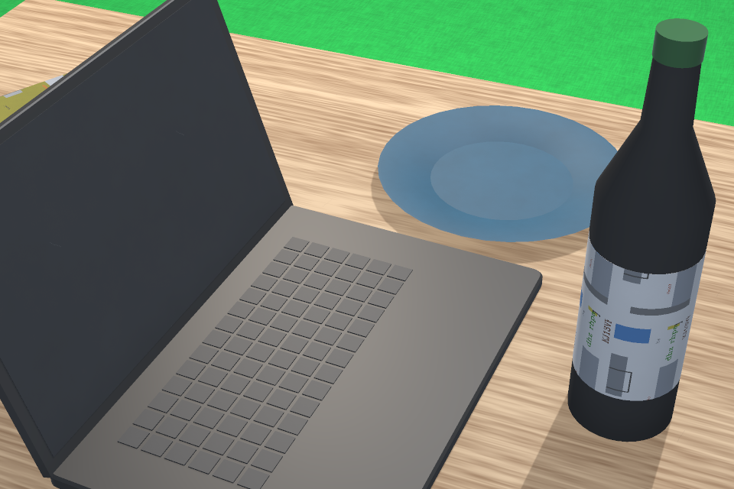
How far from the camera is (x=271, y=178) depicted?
1041mm

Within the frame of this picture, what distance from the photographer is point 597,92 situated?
2838 millimetres

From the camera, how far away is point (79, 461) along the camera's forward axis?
824 mm

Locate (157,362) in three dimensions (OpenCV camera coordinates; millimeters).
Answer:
(-157, 88, 903)

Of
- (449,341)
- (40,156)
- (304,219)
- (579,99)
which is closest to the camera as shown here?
(40,156)

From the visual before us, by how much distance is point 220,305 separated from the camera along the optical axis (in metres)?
0.957

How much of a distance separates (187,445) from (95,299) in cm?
12.2

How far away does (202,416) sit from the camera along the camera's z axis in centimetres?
85.7

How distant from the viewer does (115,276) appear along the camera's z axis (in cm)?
87.0

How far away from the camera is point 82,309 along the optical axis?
0.841 metres

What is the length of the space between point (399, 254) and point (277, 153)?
210mm

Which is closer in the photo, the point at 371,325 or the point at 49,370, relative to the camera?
the point at 49,370

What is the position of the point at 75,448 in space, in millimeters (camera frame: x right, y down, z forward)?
(-201, 140, 833)

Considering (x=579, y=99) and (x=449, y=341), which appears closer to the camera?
(x=449, y=341)

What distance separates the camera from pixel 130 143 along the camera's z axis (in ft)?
2.910

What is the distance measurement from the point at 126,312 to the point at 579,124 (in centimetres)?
50.7

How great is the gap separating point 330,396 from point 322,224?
215 millimetres

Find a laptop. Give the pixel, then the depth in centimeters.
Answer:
(219, 292), 97.0 centimeters
